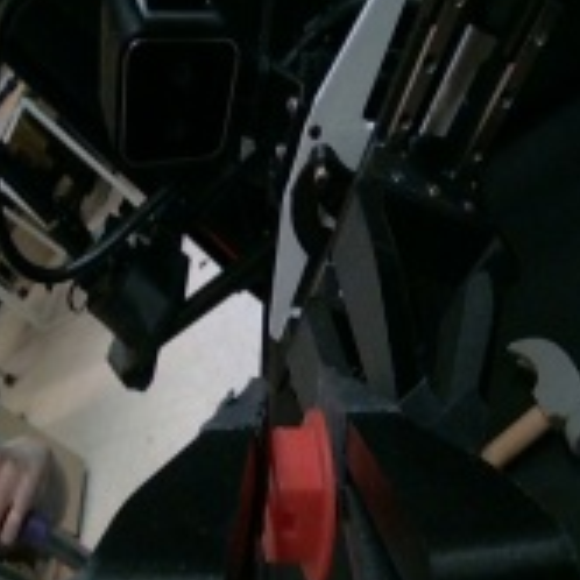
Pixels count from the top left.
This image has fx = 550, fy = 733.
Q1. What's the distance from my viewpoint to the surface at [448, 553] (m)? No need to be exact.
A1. Depth: 0.07 m.

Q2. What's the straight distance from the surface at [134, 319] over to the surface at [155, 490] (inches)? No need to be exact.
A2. Somewhere around 30 in.

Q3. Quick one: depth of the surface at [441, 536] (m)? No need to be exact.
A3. Somewhere near 0.08 m.

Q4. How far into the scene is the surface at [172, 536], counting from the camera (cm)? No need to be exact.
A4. 8 cm from the camera.

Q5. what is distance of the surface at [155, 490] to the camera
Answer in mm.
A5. That's 90 mm.

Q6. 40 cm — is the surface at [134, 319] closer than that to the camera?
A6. No.

